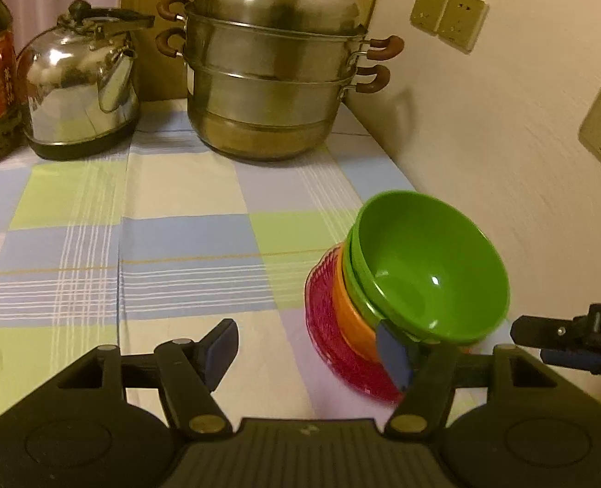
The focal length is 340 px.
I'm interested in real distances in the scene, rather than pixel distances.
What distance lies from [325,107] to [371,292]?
352 millimetres

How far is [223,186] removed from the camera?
479mm

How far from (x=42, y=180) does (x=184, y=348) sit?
0.502 meters

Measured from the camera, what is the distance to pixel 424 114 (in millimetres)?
534

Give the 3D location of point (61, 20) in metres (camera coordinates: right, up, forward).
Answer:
(-0.401, 0.371, 0.375)

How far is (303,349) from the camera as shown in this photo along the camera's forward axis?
13.09 inches

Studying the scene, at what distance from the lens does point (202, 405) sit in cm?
6.7

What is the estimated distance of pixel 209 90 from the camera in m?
0.448

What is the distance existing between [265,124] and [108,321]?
33.1 cm

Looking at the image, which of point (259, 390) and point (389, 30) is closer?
point (259, 390)

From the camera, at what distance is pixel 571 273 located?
1.025ft

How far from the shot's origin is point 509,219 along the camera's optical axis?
1.317ft

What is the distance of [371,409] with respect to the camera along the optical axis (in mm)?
299

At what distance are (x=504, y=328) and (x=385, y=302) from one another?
0.285m

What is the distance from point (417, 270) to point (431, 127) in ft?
1.028

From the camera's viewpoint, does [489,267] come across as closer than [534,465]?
No

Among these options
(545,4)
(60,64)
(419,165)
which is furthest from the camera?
(419,165)

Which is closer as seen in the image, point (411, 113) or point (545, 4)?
point (545, 4)

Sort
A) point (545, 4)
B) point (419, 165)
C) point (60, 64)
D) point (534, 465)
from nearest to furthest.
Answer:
1. point (534, 465)
2. point (545, 4)
3. point (60, 64)
4. point (419, 165)

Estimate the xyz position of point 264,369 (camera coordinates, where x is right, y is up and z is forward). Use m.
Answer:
(-0.034, -0.119, 0.310)

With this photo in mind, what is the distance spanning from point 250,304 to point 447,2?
0.542 meters

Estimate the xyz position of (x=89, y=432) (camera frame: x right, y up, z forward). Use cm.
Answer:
(-4.2, -3.7, 5.1)

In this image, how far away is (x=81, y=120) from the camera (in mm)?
427
